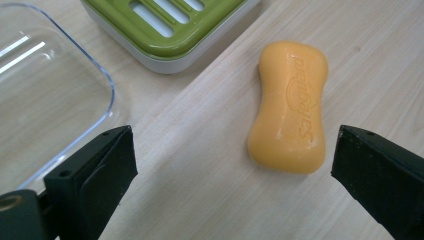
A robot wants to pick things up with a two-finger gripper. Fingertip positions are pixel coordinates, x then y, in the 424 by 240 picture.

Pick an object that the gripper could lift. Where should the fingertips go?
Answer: [[240, 96], [322, 105]]

